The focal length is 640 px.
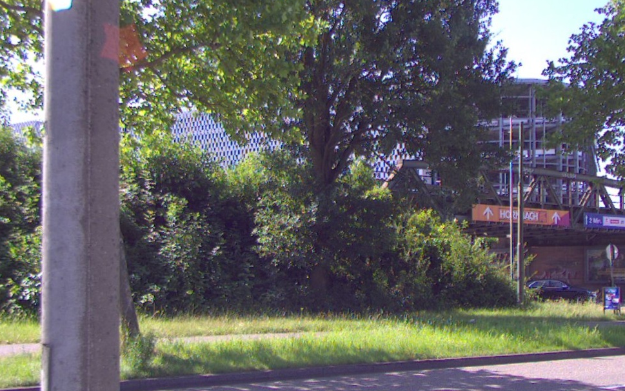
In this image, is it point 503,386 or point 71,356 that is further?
point 71,356

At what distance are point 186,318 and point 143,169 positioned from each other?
932 cm

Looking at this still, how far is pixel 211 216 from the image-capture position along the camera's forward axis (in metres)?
26.5

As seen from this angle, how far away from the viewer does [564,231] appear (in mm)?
54586

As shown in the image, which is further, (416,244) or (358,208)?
(416,244)

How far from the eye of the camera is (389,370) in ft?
34.3

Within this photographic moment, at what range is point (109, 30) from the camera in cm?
194

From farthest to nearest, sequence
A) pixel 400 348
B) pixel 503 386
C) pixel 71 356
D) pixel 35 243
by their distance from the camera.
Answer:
pixel 400 348
pixel 71 356
pixel 503 386
pixel 35 243

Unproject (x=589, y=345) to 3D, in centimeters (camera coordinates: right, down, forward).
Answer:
(607, 316, 1368)

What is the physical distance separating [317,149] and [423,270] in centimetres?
751

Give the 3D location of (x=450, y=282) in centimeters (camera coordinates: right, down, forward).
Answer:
(603, 364, 2749)

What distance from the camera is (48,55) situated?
1.79 m

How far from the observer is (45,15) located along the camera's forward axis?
1.78 metres

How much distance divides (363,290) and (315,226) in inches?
129

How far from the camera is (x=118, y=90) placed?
189 centimetres

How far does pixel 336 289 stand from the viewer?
2470 cm

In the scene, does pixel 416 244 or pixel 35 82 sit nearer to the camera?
pixel 35 82

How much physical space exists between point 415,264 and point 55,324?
16.1m

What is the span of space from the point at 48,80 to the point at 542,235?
190 ft

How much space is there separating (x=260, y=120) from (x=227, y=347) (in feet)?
13.4

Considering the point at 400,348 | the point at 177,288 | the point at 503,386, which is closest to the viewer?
the point at 503,386

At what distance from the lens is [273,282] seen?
23931 millimetres

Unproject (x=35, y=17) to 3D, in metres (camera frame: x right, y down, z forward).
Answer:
(-0.75, -0.46, 1.78)
